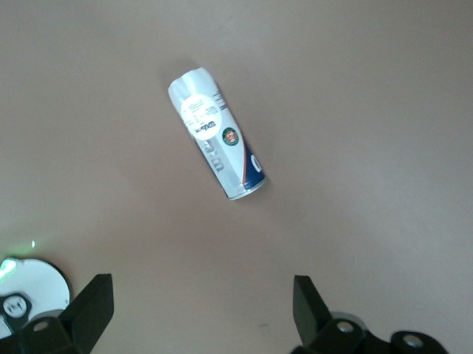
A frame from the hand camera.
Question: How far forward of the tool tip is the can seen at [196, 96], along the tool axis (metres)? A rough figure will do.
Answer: It's 0.32 metres.

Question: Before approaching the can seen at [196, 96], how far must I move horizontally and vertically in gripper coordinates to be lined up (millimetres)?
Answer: Shift 30 millimetres to the left and 158 millimetres up.

